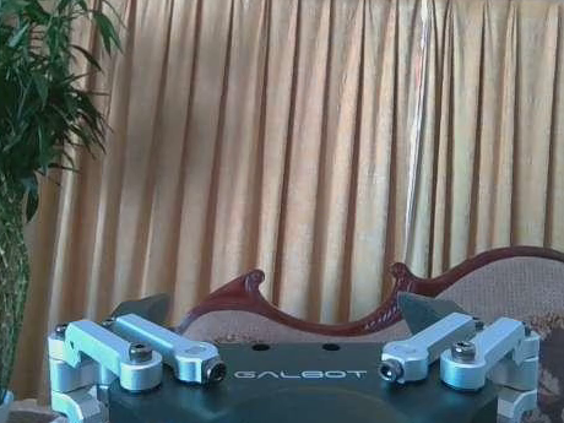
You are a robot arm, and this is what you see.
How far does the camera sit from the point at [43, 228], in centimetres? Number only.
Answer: 243.2
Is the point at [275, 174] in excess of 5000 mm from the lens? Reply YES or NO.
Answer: NO
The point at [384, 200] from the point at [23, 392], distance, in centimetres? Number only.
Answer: 206.1
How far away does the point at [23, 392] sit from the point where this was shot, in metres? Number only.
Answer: 2.412
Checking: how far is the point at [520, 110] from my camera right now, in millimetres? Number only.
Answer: 2499
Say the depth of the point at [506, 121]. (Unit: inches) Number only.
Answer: 98.0
